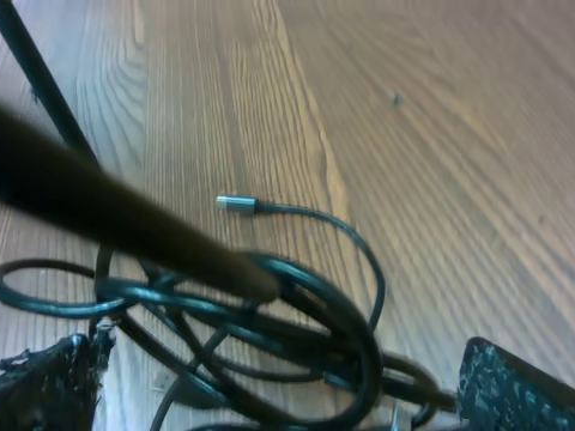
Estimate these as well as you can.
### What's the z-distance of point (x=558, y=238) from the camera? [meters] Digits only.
0.251

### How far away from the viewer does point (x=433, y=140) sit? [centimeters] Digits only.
30.8

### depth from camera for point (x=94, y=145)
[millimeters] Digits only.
368

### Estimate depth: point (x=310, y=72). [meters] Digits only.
0.374

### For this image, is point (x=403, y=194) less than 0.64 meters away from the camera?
Yes

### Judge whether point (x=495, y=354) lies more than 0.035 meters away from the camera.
Yes

